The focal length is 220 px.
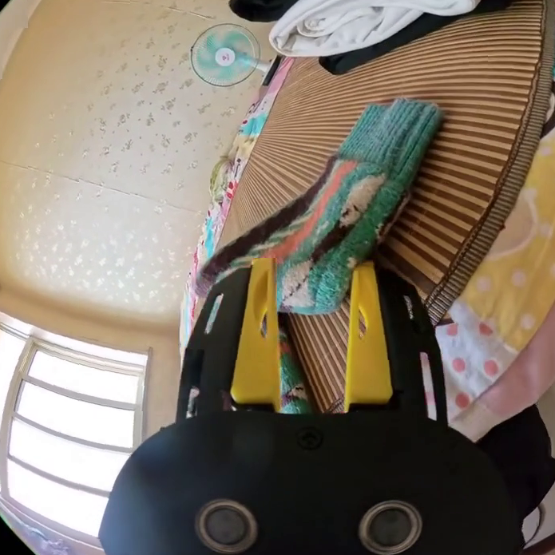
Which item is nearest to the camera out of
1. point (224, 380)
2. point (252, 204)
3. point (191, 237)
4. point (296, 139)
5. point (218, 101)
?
point (224, 380)

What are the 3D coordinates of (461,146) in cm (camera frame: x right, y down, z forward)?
(12.6, -9.2, 10.4)

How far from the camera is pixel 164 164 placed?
4.517ft

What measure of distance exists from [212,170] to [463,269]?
168.5 cm

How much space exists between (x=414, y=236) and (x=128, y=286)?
2.257 meters

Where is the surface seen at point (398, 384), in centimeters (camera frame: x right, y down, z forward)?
(3.7, 3.4, 5.9)

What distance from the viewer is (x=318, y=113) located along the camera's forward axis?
331 mm

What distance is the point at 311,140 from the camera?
0.329 metres

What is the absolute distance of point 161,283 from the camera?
191.5cm

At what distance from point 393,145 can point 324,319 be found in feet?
0.542

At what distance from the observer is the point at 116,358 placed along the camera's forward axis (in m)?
1.855

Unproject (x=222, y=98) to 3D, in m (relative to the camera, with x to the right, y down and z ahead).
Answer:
(-0.412, -1.177, 1.197)

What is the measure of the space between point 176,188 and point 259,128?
0.988 m

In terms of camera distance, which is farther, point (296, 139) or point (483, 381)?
point (296, 139)

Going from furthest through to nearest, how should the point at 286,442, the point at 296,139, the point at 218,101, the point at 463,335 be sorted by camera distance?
the point at 218,101, the point at 296,139, the point at 463,335, the point at 286,442

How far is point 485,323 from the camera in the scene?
85 millimetres

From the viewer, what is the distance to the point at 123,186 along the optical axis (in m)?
1.378

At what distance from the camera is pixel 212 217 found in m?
1.400

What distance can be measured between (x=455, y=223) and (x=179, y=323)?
242.6cm

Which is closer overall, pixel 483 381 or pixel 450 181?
pixel 483 381

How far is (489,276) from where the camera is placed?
0.087m

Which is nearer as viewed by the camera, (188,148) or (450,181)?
(450,181)

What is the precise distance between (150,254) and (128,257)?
211 mm
